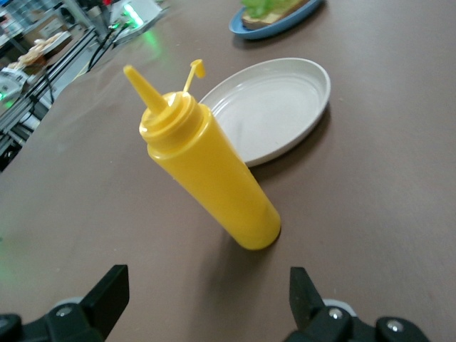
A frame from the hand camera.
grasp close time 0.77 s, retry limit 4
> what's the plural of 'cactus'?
The plural of 'cactus' is 'cacti' or 'cactuses'.
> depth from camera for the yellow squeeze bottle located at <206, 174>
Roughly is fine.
Around 6 inches
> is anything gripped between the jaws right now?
No, nothing's gripped.
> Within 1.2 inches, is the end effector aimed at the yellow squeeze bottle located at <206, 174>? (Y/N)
N
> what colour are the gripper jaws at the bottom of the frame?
The gripper jaws are black.
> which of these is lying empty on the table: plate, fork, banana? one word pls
Plate
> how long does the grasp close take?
The grasp close takes 0.77 s.
